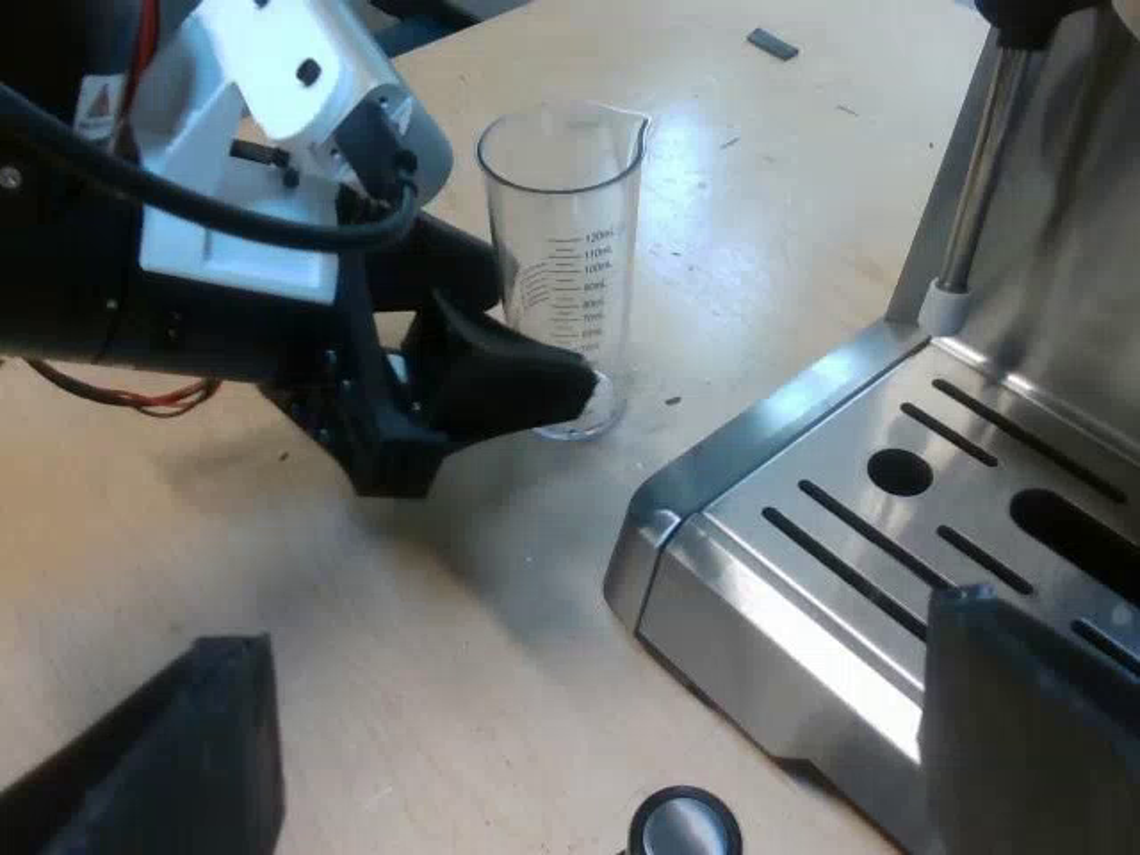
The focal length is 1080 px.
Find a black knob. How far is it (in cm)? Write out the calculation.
Location: (683, 820)
Edge pixels: (633, 820), (734, 820)
Apparent size = 734 − 633 = 101 px
Physical size ≈ 2.2 cm
Depth = focal length × physical size / apparent size = 1080 × 2.2 / 101 = 23.5 cm
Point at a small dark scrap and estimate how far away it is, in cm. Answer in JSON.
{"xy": [770, 43], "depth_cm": 61.1}
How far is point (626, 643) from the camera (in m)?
0.347
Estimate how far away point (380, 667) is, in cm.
34.3
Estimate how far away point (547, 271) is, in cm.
34.6
